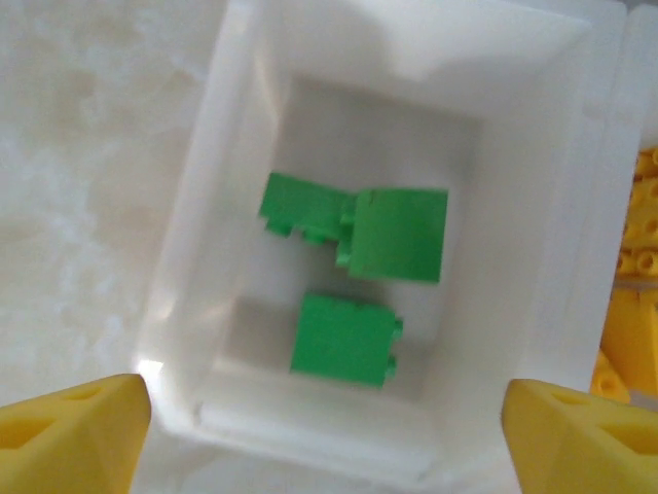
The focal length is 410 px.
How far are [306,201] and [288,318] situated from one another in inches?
2.42

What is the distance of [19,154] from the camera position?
0.197 metres

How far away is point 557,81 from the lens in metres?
0.134

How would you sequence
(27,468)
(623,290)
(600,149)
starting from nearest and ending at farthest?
(27,468), (600,149), (623,290)

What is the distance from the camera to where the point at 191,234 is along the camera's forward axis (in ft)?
0.393

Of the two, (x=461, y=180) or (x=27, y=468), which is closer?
(x=27, y=468)

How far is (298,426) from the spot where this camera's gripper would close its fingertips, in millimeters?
65

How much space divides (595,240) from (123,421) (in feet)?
0.439

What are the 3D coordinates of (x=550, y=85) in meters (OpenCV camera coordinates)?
(0.079, -0.057, 0.139)

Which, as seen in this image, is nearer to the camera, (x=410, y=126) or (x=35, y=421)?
(x=35, y=421)

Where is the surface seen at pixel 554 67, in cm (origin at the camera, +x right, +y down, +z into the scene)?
(8.0, -6.3, 13.7)

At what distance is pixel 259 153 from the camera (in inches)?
6.71

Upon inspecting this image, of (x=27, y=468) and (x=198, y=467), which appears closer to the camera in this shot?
(x=27, y=468)

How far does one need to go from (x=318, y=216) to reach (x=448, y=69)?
0.079 m

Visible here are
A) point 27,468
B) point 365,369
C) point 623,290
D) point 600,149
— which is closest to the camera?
point 27,468

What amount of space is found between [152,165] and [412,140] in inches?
5.04

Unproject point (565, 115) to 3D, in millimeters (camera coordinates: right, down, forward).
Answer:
(76, -42, 125)

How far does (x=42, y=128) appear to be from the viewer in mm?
198

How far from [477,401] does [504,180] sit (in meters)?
0.085

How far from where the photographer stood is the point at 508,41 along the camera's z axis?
0.450ft

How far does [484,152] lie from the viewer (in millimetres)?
191

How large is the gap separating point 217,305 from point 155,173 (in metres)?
0.080

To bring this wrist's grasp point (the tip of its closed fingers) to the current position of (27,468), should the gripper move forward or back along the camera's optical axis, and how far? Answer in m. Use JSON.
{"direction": "back", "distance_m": 0.036}

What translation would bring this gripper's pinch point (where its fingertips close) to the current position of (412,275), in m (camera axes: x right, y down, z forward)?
(0.029, -0.026, 0.041)

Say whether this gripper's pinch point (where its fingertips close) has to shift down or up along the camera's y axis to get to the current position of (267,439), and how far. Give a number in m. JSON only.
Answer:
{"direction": "down", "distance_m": 0.038}

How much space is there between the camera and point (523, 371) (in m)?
0.118

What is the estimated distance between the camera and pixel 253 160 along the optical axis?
0.161 m
